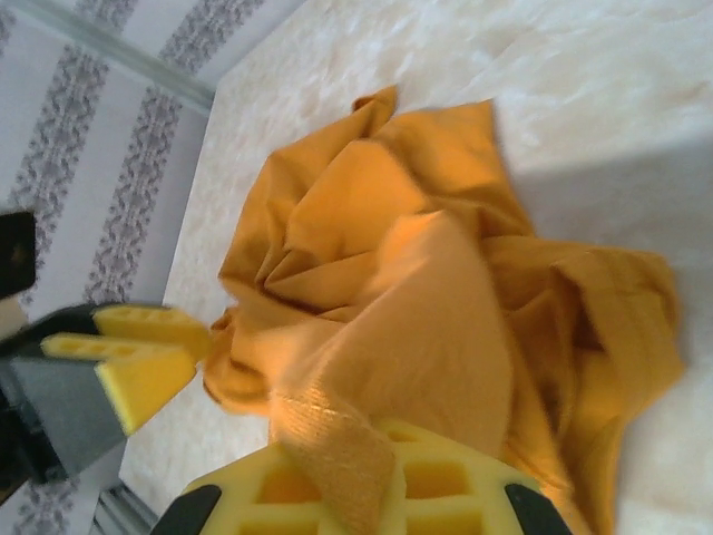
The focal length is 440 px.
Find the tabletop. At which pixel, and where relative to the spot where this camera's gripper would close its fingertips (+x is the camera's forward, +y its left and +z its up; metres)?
(557, 67), offset (0.187, -0.129, 0.168)

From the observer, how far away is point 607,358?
20.1 cm

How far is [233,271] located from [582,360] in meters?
0.293

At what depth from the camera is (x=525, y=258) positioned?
240mm

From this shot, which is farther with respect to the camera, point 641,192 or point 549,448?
point 641,192

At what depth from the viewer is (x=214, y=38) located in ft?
2.382

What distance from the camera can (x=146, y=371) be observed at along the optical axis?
188 mm

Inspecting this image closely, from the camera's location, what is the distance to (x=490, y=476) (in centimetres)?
6.6

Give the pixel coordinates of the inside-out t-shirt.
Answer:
(379,256)

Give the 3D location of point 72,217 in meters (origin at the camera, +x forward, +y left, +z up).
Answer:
(0.711, 0.465, 0.089)

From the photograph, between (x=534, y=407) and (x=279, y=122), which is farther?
(x=279, y=122)

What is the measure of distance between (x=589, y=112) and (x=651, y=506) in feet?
0.682

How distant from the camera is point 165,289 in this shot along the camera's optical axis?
2.616 ft

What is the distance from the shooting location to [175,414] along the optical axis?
1.874ft

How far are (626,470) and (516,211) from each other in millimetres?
146

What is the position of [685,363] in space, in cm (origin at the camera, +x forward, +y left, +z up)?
(19.1, -14.5, -4.0)

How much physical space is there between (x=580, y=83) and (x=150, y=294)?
29.09 inches

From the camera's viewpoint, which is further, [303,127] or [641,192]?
[303,127]

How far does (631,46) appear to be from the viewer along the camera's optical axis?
0.814 feet
